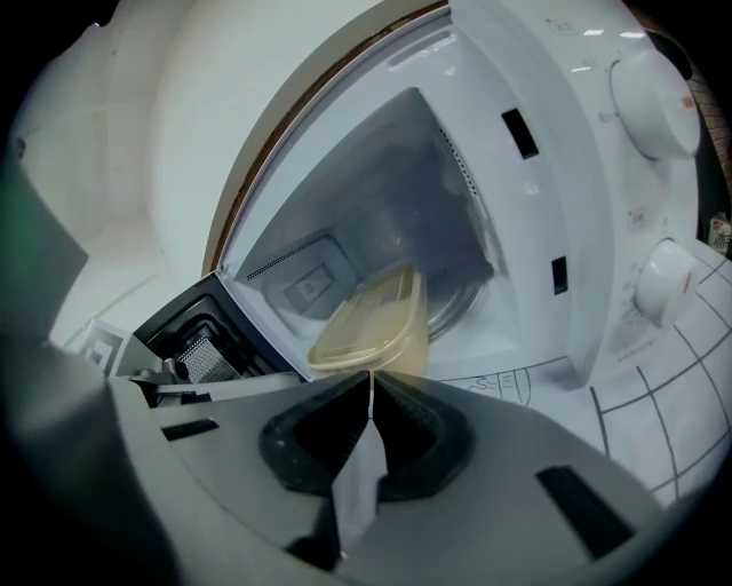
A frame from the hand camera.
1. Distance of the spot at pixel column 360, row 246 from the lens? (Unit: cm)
41.6 cm
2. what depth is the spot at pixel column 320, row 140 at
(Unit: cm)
8.1 cm
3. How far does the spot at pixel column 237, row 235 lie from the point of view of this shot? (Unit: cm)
15.3 cm
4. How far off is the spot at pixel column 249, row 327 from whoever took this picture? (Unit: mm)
220 mm
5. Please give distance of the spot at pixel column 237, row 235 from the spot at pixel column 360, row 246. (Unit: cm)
29.2 cm
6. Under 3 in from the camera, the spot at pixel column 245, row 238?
no
